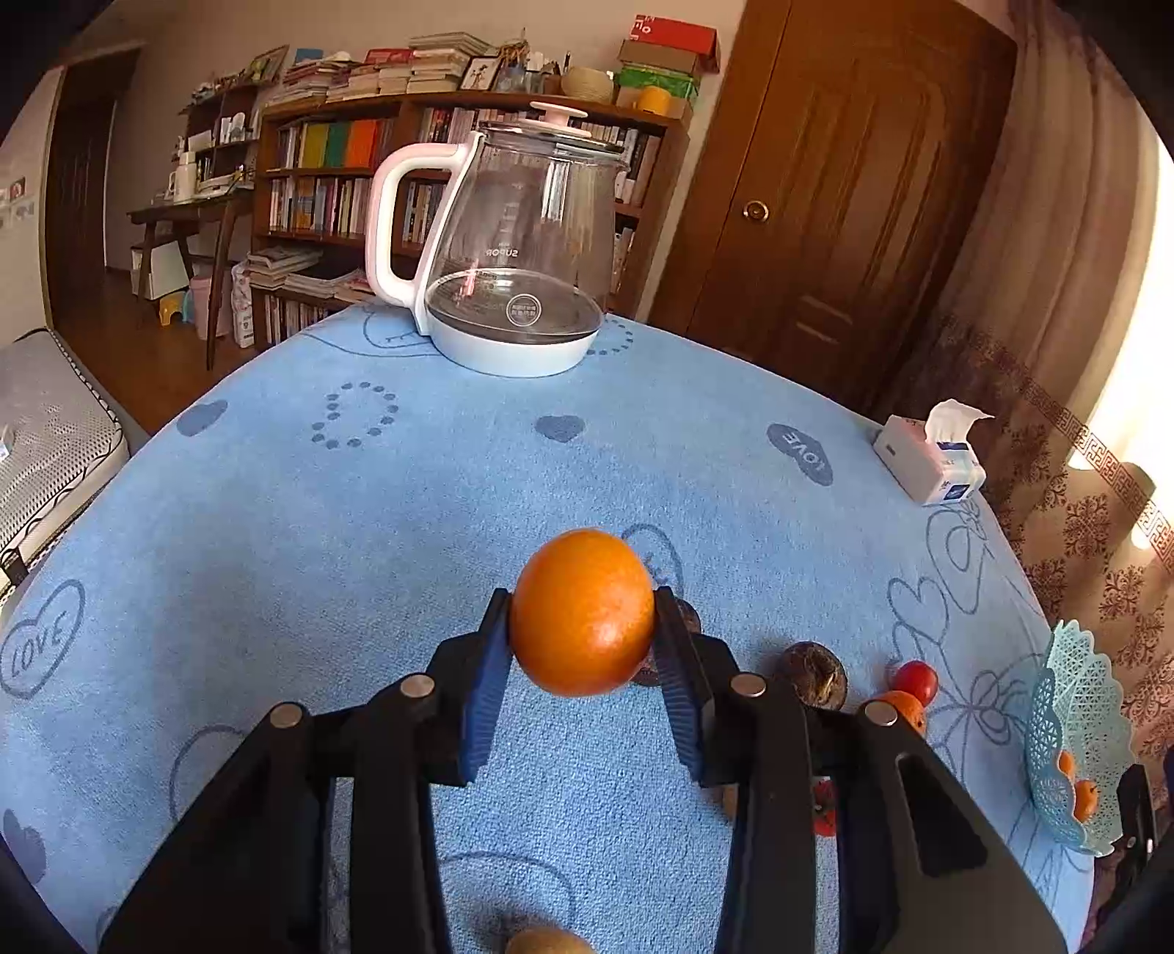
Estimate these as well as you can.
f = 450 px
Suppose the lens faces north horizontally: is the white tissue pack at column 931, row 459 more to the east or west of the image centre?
east
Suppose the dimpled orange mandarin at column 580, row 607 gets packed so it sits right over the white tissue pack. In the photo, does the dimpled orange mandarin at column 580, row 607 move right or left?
right
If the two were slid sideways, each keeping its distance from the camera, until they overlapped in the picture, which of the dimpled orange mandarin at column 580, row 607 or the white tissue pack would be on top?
the dimpled orange mandarin
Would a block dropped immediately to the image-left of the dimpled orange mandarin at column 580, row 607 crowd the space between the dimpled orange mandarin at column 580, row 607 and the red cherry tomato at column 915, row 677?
no
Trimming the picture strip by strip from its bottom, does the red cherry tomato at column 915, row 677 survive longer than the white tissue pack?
no
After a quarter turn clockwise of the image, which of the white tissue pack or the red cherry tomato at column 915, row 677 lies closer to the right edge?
the white tissue pack
